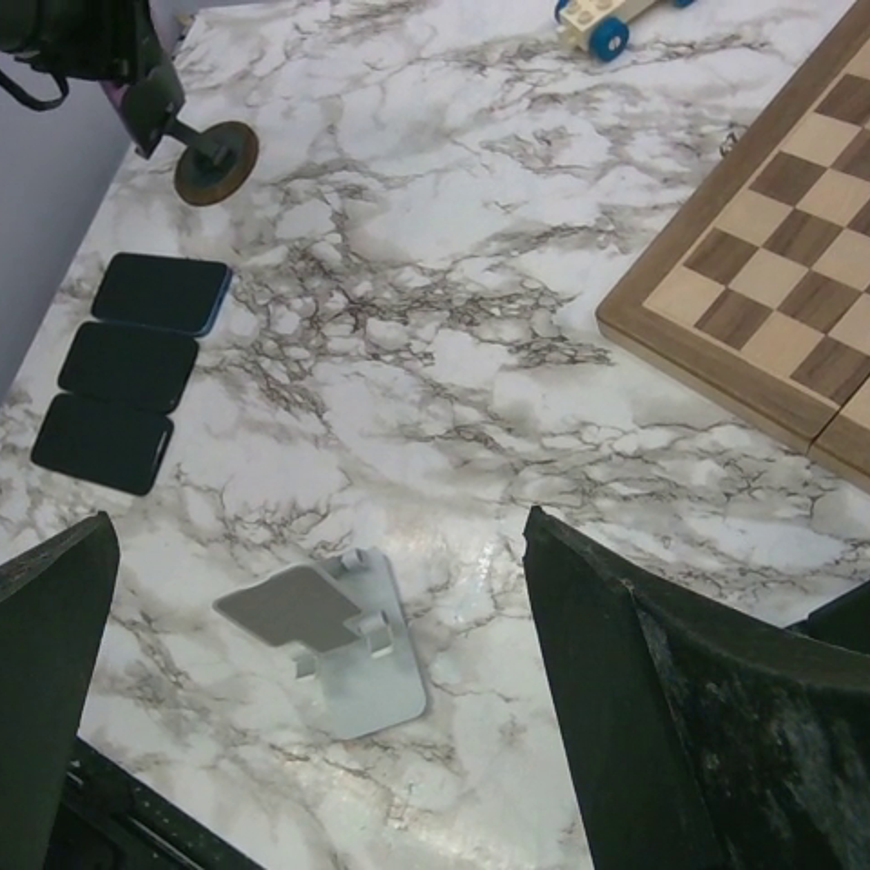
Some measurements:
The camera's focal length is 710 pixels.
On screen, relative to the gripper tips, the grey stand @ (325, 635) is lower.
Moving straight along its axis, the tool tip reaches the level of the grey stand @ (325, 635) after 0.099 m.
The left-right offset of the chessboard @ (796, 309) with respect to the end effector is 0.259 m to the right.
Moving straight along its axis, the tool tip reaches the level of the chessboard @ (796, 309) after 0.226 m.
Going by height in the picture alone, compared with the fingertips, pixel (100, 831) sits lower.
